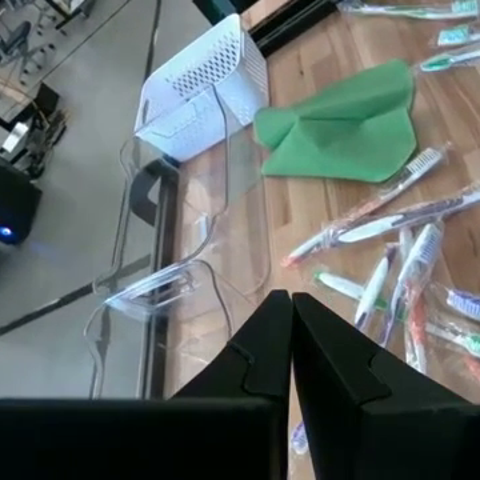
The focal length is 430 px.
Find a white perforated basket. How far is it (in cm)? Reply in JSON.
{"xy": [238, 68], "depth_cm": 55.2}
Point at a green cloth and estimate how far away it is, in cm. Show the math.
Pixel: (342, 135)
Edges: (263, 165), (409, 113)
Apparent span = √((409 − 263)² + (165 − 113)²) = 155 px
Real span ≈ 18.4 cm
Depth = focal length × real span / apparent span = 430 × 18.4 / 155 = 51.0 cm
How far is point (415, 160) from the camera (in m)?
0.413
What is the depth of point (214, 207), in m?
0.593
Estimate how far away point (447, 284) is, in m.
0.351
